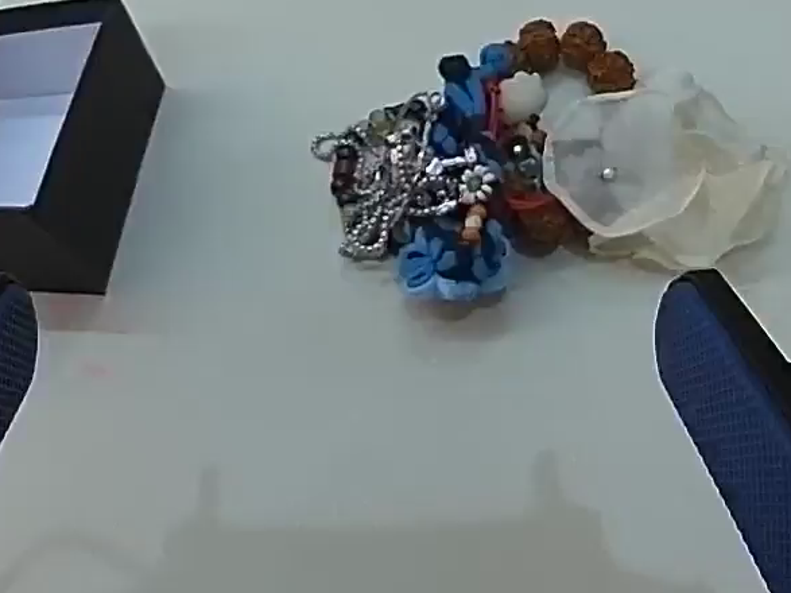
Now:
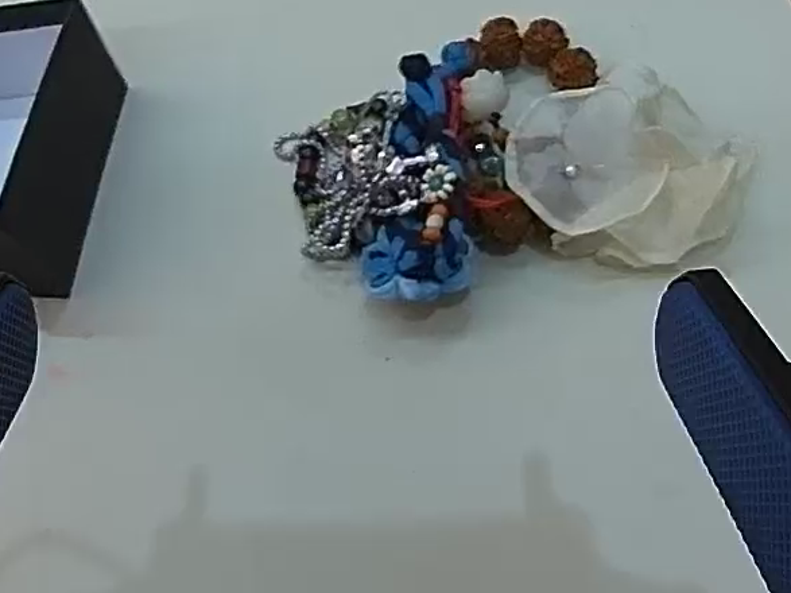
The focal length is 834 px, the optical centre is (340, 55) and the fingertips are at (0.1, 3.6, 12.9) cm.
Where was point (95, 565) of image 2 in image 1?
[111, 564]
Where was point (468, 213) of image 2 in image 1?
[506, 215]
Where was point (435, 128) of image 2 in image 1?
[475, 130]
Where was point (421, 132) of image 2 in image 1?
[459, 134]
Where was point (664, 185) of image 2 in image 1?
[701, 189]
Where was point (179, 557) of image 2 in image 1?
[196, 558]
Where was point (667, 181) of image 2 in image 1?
[704, 184]
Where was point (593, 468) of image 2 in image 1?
[610, 469]
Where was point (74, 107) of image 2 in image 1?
[112, 104]
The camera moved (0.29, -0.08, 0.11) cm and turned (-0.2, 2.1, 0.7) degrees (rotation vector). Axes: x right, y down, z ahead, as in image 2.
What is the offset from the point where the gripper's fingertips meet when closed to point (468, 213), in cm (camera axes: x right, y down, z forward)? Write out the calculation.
Match in image 1: (506, 215)
Lens distortion: small
Corrected for the turn = (506, 215) rotated by (0.2, -2.1, -0.7) degrees = (476, 209)
Shift in x = 476 − 468 = 8 px, too small to triangulate
Depth ≈ 27.0 cm
Right of the camera = (x − centre x) × depth / focal length = (468 − 340) × 27.0 / 834 = 4.1 cm
Down from the camera = (y − centre y) × depth / focal length = (213 − 55) × 27.0 / 834 = 5.1 cm
Offset = (right, down, depth) − fingertips = (4.1, 5.1, 27.0) − (0.1, 3.6, 12.9) = (4.0, 1.5, 14.1) cm
Between the fingers? no
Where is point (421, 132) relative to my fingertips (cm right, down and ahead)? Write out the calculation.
Match in image 1: (459, 134)
Lens distortion: small
Corrected for the turn = (459, 134) rotated by (0.2, -2.1, -0.7) degrees = (429, 129)
Shift in x = 429 − 421 = 8 px, too small to triangulate
Depth ≈ 29.4 cm
Right of the camera = (x − centre x) × depth / focal length = (421 − 340) × 29.4 / 834 = 2.9 cm
Down from the camera = (y − centre y) × depth / focal length = (132 − 55) × 29.4 / 834 = 2.7 cm
Offset = (right, down, depth) − fingertips = (2.9, 2.7, 29.4) − (0.1, 3.6, 12.9) = (2.8, -0.9, 16.5) cm
Between the fingers? no
